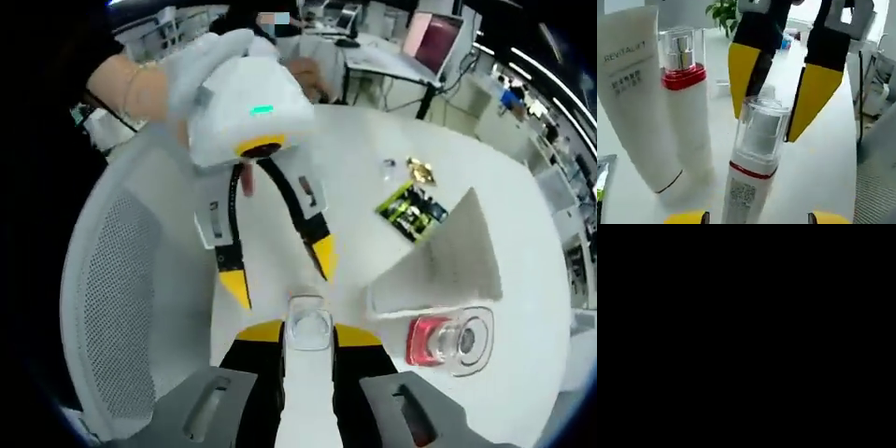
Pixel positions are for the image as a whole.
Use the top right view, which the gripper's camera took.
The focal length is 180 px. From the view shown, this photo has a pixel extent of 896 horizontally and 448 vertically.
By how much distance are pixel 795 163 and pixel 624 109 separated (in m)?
0.210

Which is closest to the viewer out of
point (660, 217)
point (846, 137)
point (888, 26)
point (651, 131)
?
point (651, 131)

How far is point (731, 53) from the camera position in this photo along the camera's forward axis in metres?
0.103

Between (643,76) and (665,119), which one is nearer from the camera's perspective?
(643,76)

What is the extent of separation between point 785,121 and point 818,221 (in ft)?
0.204

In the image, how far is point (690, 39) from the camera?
0.425ft

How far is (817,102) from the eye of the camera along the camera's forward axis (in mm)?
86

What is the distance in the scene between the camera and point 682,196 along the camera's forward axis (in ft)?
0.569

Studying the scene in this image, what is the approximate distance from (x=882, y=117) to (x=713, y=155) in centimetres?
29.5

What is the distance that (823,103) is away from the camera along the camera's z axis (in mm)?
86

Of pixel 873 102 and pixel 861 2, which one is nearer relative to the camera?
pixel 861 2

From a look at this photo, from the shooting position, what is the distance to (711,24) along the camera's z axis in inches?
101.03

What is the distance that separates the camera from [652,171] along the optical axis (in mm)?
129

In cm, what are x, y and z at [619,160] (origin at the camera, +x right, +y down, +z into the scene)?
(-19.1, 6.4, 20.4)

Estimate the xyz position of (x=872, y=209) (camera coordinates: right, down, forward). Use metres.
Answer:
(0.157, 0.117, 0.152)

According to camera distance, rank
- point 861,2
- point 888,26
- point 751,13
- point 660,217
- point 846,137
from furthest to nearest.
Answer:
point 888,26, point 846,137, point 660,217, point 751,13, point 861,2

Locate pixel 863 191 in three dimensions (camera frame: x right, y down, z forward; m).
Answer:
(0.163, 0.106, 0.188)

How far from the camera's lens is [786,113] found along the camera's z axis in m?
0.093

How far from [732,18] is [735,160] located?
93.3 centimetres

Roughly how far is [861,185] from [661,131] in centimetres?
26.1

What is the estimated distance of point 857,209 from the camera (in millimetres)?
169

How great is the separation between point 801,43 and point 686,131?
3.704 feet

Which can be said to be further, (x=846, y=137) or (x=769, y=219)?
(x=846, y=137)
